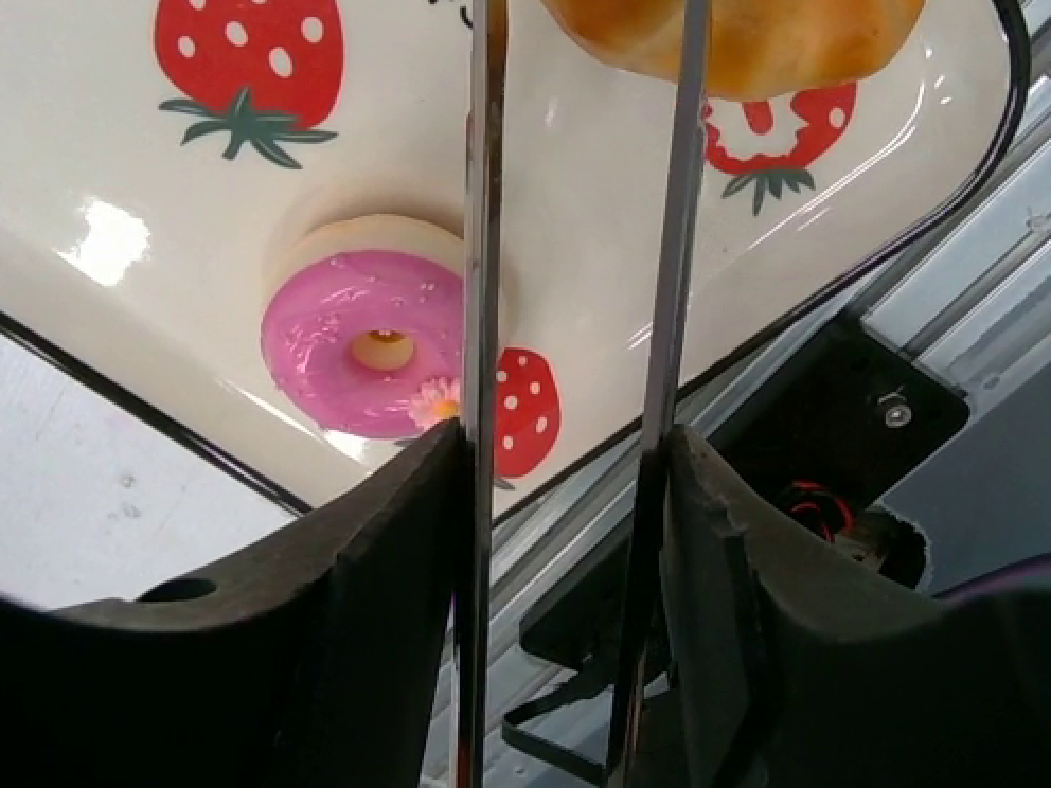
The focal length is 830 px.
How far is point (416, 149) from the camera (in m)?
0.230
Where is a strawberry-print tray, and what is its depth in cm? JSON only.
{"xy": [198, 41], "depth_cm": 20.9}
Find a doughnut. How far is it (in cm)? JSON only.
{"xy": [361, 323], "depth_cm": 22.1}
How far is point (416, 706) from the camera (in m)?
0.100
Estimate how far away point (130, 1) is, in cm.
20.2
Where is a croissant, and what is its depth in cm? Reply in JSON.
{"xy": [808, 15], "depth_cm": 18.2}
